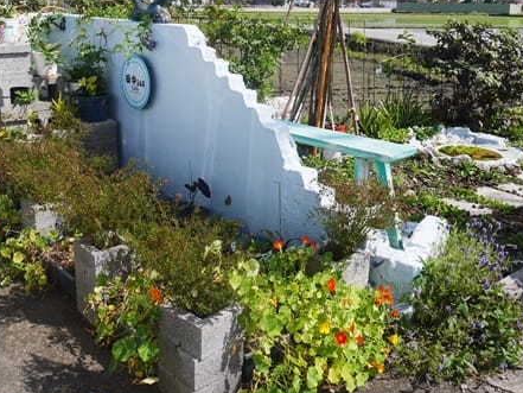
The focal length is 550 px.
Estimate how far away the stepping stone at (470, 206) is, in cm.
396.0
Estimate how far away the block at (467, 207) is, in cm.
396.0
